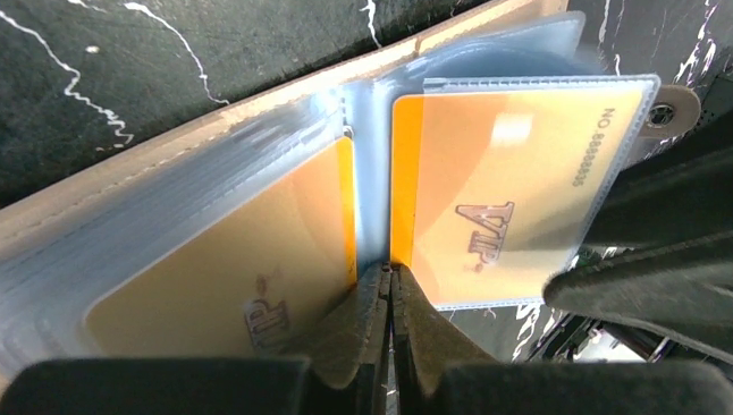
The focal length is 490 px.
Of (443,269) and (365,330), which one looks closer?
(365,330)

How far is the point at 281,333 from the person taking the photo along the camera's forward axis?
0.117 m

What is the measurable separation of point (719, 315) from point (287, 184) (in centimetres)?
11.8

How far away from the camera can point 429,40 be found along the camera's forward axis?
105 millimetres

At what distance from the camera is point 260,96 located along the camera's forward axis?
89 mm

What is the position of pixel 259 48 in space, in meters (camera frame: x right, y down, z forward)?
(-0.018, -0.027, 0.086)

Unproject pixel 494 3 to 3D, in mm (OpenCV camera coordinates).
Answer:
(31, -49, 117)

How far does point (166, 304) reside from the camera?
0.093m

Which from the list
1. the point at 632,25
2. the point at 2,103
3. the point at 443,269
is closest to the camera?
the point at 2,103

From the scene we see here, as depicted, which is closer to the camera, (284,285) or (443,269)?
(284,285)

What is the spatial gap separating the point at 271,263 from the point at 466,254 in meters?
0.056

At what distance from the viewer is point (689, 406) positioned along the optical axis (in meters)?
0.030

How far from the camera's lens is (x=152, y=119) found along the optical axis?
3.18 inches

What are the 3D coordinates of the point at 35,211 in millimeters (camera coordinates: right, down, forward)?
(-48, 1, 74)

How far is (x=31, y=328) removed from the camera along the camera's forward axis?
8.0 centimetres

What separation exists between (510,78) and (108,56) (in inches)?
2.77

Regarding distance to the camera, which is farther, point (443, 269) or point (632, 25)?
point (632, 25)

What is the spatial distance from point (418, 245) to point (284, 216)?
0.140 ft

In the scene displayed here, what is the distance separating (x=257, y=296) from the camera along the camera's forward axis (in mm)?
107

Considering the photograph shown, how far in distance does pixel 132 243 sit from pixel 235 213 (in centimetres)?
1.9

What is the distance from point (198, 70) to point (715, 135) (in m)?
0.122

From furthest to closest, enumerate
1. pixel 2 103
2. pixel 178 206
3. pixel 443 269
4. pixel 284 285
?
pixel 443 269
pixel 284 285
pixel 178 206
pixel 2 103

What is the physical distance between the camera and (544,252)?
0.451 ft
